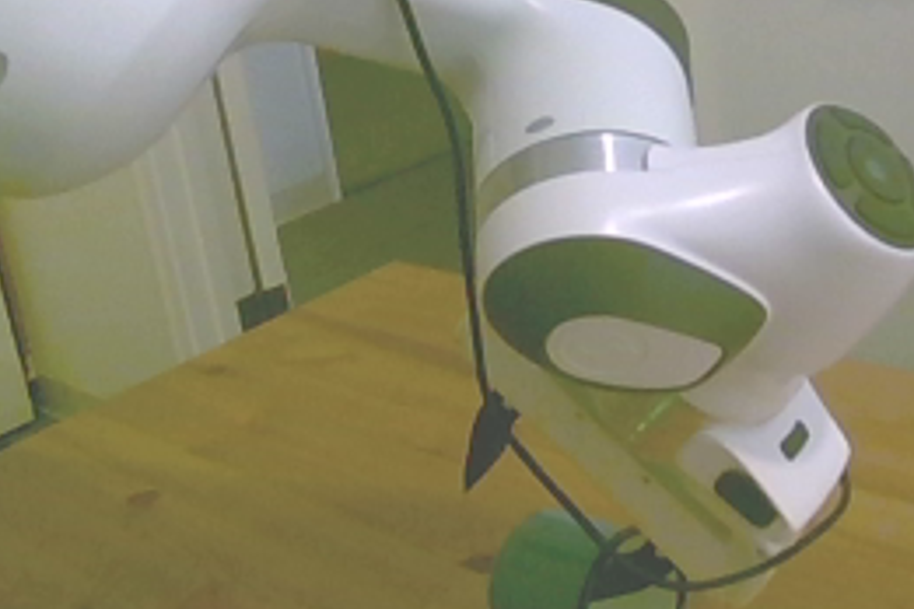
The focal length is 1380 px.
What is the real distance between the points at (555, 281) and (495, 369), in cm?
20.8
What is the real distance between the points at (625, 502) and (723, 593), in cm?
6.4
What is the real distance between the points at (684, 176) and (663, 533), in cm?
23.9
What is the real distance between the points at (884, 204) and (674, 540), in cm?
24.0
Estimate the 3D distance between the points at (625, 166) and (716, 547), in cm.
23.8
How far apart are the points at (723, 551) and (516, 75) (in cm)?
26.1
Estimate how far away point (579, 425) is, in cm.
68.3
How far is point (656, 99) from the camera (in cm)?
55.9
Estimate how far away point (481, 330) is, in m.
0.696
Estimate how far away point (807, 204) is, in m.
0.520
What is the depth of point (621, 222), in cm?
51.1
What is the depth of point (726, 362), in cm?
54.3
